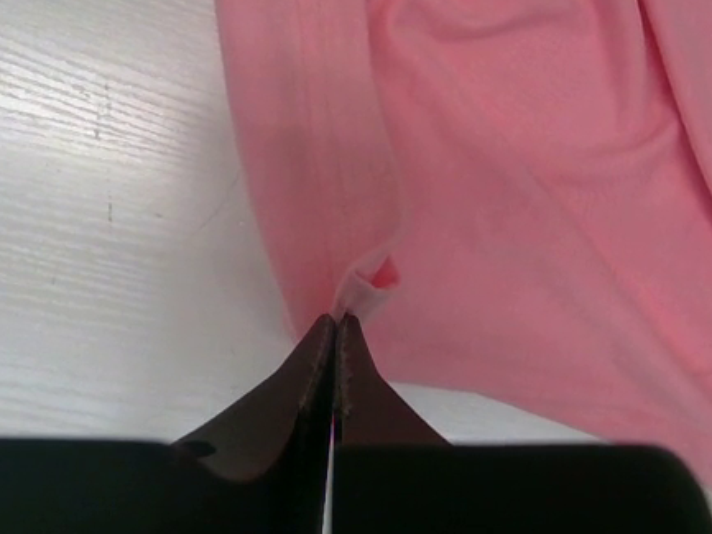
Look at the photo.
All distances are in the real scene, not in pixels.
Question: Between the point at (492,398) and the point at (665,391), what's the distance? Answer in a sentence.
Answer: distance from the point at (492,398) to the point at (665,391) is roughly 8.4 cm

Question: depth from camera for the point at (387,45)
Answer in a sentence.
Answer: From where the picture was taken, the point at (387,45) is about 24.4 cm away.

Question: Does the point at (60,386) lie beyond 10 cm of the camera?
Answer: Yep.

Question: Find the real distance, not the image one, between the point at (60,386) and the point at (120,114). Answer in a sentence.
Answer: From the point at (60,386) to the point at (120,114) it is 10.7 cm.

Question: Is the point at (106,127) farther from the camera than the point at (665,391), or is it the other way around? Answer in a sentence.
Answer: Comparing the point at (665,391) and the point at (106,127), the more distant object is the point at (665,391).

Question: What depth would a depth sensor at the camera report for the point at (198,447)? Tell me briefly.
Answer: The point at (198,447) is at a depth of 7.7 cm.

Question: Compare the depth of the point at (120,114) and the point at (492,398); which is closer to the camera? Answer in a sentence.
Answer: Of the point at (492,398) and the point at (120,114), the one nearer the lens is the point at (120,114).

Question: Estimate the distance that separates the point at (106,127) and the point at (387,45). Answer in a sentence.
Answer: In the real scene, the point at (106,127) and the point at (387,45) are separated by 10.9 cm, point to point.

